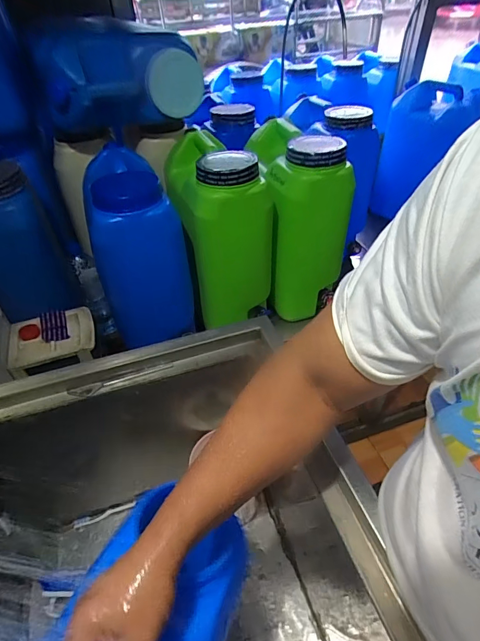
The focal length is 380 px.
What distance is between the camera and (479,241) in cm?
21.3

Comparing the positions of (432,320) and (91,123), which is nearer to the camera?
(432,320)

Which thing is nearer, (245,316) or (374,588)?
(374,588)

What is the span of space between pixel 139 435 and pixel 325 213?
2.346ft

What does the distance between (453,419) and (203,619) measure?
319mm

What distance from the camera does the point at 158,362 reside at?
0.65 meters

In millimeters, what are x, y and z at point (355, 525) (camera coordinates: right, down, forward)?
(139, 247, 453)

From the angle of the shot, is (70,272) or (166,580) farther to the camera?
(70,272)

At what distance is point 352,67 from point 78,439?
1758mm

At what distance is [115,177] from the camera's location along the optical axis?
0.77 m

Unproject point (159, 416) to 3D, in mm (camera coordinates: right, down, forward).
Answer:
(-213, 255, 1008)

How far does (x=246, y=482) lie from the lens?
35.1cm

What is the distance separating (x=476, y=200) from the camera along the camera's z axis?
21.7 centimetres

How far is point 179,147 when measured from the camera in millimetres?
951

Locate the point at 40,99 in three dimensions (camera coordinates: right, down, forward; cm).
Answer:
(-43.4, -48.1, 86.2)

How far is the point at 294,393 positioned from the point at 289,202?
0.57 meters

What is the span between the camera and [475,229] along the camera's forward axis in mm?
215

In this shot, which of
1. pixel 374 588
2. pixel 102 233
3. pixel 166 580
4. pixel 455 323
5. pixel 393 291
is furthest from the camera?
pixel 102 233

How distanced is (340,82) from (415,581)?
181.5 centimetres

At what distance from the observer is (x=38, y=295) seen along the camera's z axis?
2.846 ft

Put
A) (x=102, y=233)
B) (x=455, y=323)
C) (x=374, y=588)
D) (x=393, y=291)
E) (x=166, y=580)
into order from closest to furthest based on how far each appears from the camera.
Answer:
(x=455, y=323), (x=393, y=291), (x=166, y=580), (x=374, y=588), (x=102, y=233)

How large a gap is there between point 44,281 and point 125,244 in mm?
262

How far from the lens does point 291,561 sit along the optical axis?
779 mm
